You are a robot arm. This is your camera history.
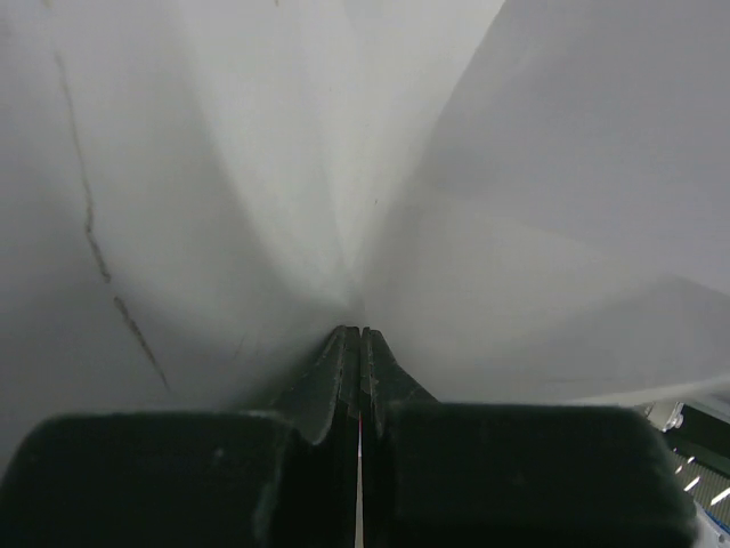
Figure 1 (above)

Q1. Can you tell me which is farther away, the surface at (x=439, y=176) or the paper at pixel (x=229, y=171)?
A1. the surface at (x=439, y=176)

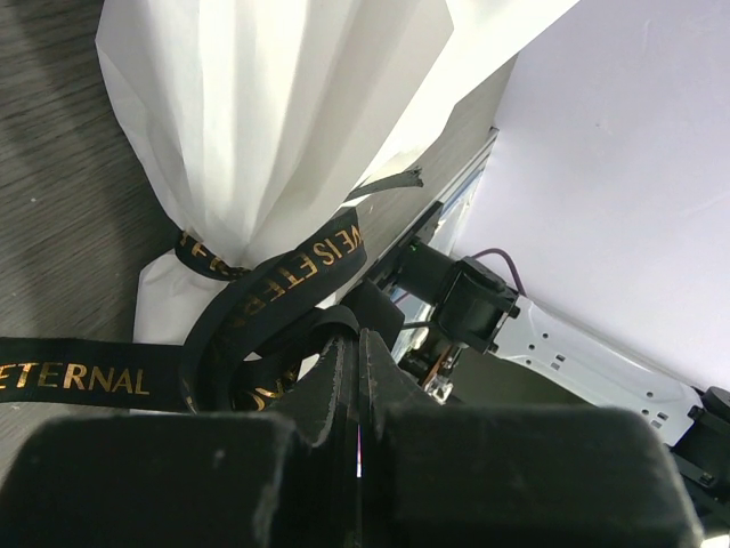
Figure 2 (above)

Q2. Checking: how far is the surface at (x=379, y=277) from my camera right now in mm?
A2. 490 mm

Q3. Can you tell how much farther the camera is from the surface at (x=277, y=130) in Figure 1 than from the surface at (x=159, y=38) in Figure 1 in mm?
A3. 28 mm

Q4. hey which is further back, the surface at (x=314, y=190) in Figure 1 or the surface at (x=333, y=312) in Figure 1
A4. the surface at (x=333, y=312) in Figure 1

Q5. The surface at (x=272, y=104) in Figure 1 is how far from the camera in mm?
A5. 98 mm

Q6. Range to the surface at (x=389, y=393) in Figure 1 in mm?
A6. 86 mm

